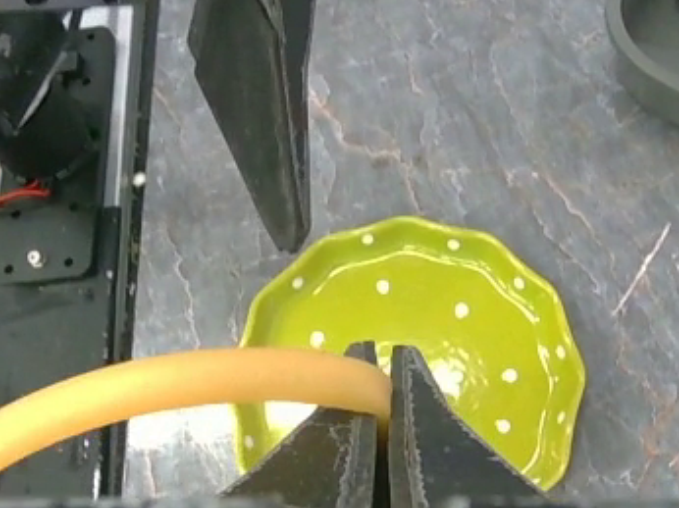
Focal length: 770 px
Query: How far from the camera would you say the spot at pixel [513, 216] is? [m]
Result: Approximately 0.470 m.
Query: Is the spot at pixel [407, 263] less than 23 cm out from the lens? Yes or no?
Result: No.
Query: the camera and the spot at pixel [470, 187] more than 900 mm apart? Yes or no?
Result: No.
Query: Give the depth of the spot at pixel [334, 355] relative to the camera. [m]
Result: Approximately 0.110 m.
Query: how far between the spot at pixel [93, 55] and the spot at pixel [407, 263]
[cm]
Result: Approximately 28.4 cm.
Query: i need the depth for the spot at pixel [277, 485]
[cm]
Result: Approximately 8.3 cm.
